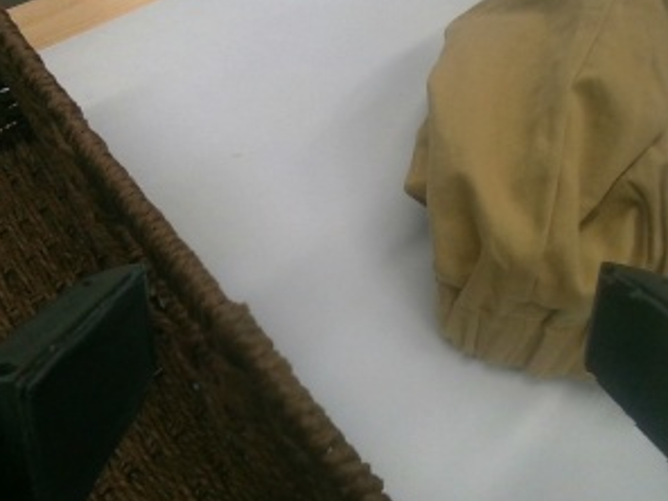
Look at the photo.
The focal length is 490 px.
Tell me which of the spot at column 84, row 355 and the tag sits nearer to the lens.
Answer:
not found
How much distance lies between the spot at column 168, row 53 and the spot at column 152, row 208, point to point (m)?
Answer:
0.250 m
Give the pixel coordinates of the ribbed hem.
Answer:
column 506, row 323
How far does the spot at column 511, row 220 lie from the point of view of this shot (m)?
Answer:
0.185 m
